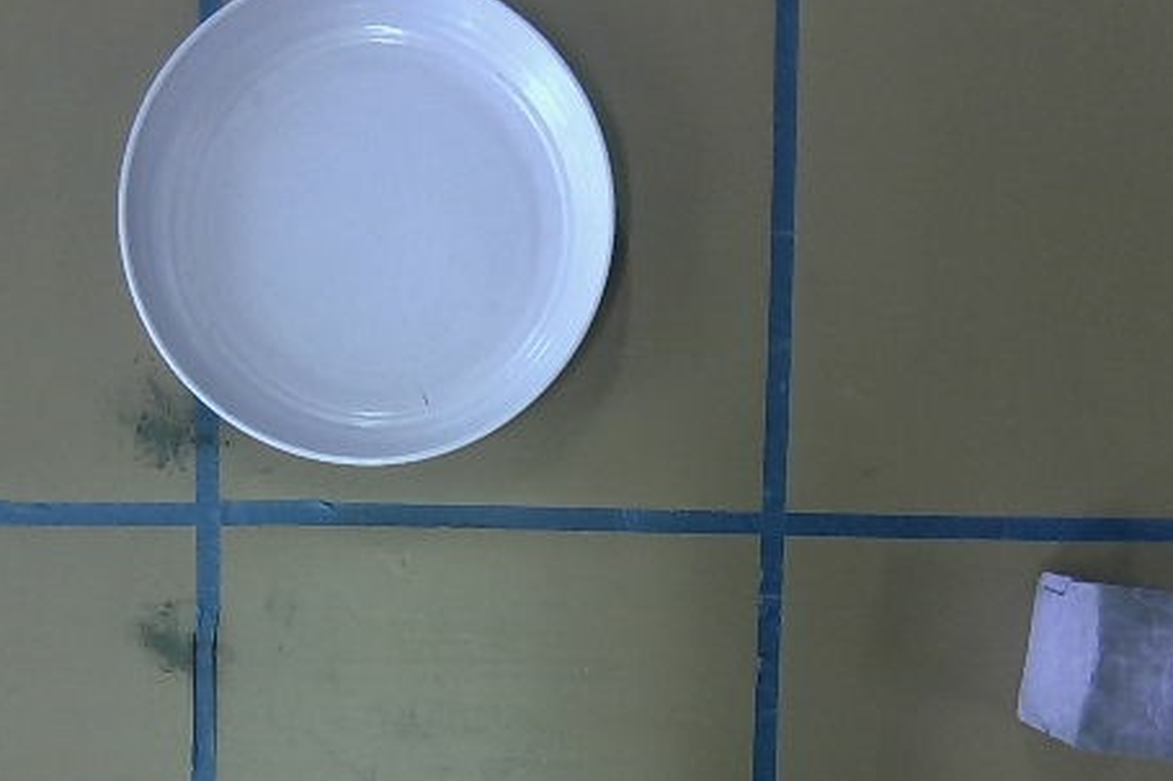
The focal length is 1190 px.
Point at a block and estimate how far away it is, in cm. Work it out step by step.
Position in the image: (1125, 661)
Opposite edges: (1116, 753), (1142, 590)
Apparent span = √((1142 - 1116)² + (753 - 590)²) = 165 px
True span ≈ 6.2 cm
Depth = focal length × true span / apparent span = 1190 × 6.2 / 165 = 44.7 cm
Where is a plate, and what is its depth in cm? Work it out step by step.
Position in the image: (369, 176)
Opposite edges: (119, 212), (614, 212)
Apparent span = 614 - 119 = 495 px
True span ≈ 19.8 cm
Depth = focal length × true span / apparent span = 1190 × 19.8 / 495 = 47.6 cm
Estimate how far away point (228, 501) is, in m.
0.51
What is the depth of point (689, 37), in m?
0.49
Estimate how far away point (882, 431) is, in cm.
50.0
